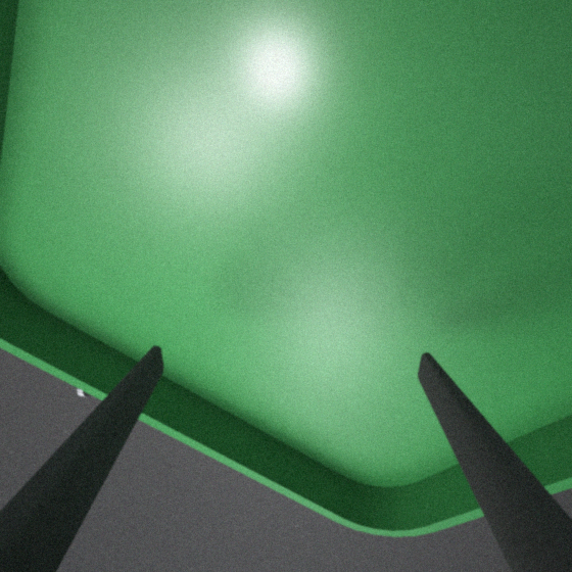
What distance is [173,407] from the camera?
0.20m

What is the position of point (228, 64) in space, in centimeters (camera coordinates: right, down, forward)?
(-2.0, -7.6, 11.4)

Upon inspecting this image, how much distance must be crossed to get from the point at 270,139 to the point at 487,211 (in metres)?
0.09

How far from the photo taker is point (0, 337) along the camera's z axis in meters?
0.17

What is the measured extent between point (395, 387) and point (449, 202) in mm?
105

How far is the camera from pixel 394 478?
0.23m

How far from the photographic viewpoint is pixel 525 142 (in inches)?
4.39

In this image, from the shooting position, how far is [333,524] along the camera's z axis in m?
0.29

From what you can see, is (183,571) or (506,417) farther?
(183,571)

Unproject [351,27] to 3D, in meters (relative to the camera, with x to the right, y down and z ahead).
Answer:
(0.020, -0.080, 0.103)

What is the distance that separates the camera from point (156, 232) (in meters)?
0.15

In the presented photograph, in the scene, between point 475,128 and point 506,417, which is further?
point 506,417

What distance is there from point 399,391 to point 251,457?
0.10 m

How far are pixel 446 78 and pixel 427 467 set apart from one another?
22.0 centimetres

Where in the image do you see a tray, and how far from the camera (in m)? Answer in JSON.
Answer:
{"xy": [299, 231], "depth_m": 0.143}

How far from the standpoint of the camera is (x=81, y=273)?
0.580 ft

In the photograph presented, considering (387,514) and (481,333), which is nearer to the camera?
(481,333)

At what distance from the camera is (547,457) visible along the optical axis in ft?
0.56
